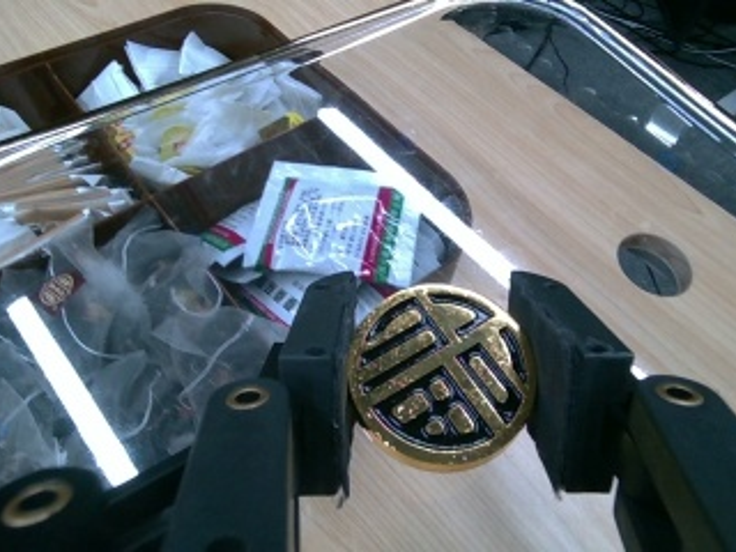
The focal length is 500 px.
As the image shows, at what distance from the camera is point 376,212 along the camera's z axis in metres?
0.255

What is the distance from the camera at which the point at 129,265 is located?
23.2cm

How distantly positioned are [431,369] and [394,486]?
0.174m

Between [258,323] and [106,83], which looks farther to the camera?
[106,83]

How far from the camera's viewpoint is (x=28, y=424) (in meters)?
0.196

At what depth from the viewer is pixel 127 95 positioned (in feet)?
1.017

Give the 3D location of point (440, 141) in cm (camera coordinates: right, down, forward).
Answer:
(5.4, -10.0, 37.0)

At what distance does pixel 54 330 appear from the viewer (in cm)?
21.5

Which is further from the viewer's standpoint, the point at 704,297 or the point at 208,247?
the point at 704,297

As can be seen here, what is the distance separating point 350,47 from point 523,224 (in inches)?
8.65

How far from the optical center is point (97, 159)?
0.958ft

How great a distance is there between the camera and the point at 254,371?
0.699 ft

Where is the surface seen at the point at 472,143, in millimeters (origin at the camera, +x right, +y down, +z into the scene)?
(78, -99, 371)

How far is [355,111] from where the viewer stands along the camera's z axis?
0.971 feet

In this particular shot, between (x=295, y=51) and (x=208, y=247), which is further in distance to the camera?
(x=295, y=51)

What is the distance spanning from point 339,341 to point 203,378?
0.492ft

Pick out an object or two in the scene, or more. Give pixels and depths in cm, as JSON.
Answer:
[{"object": "box", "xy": [192, 24], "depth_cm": 34.0}]

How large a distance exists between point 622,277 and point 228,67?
0.286 metres
